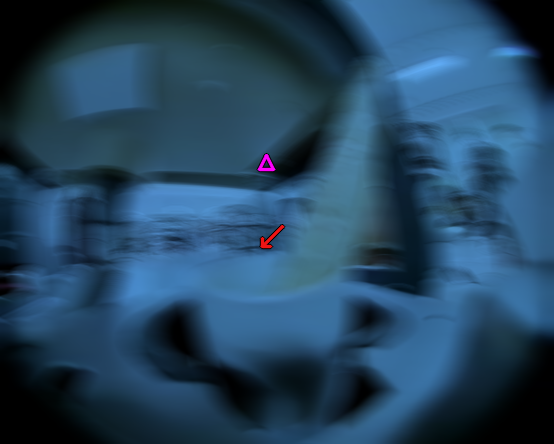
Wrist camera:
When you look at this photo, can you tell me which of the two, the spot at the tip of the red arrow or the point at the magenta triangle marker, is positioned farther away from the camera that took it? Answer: the spot at the tip of the red arrow
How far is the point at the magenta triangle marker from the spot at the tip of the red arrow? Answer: about 193.9 centimeters
